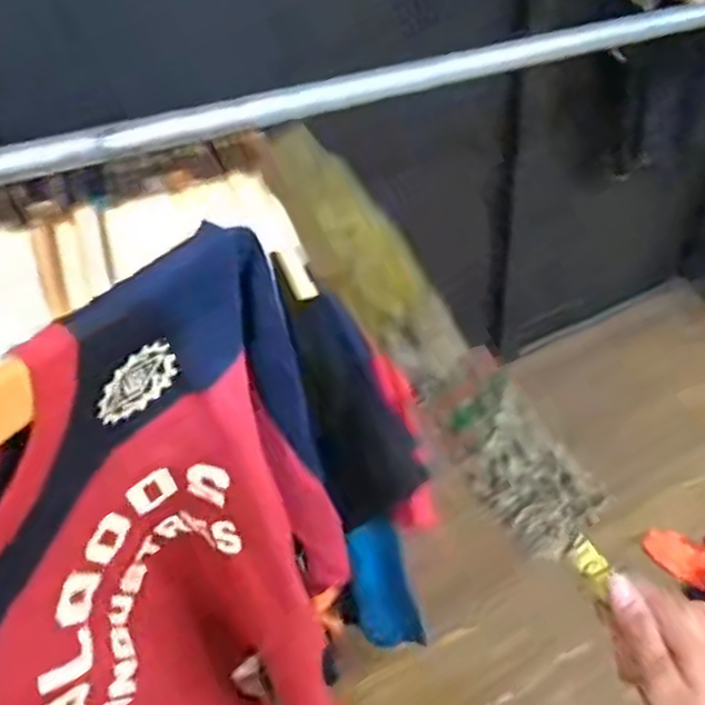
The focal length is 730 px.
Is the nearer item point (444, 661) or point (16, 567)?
point (16, 567)

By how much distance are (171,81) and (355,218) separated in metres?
0.685

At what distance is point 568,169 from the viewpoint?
6.269 feet

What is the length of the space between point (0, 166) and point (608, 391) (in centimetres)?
202.9

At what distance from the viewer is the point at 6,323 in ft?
2.072

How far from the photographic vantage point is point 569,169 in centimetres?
191.0

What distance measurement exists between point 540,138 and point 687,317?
69.7cm

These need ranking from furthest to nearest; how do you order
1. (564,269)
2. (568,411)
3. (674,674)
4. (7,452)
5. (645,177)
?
(568,411) → (564,269) → (645,177) → (674,674) → (7,452)

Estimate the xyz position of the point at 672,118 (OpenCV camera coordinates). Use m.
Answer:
(0.798, -0.578, 1.659)

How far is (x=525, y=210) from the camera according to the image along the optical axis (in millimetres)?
2039

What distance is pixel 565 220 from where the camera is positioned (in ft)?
6.664

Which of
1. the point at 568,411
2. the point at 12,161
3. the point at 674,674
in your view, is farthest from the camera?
the point at 568,411

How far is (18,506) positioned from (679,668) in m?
0.348

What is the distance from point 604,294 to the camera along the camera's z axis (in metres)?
2.118

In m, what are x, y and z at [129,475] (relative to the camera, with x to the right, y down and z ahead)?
(-0.113, 0.058, 0.433)

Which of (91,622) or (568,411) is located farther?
(568,411)

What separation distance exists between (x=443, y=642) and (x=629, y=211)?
45.73 inches

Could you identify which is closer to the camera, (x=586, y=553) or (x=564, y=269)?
(x=586, y=553)

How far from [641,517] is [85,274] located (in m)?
2.153

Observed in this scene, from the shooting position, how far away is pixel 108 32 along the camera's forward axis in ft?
3.124

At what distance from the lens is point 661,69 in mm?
1569

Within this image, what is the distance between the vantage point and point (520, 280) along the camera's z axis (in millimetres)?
2170

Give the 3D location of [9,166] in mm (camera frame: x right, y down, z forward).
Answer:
(-256, -148, 588)
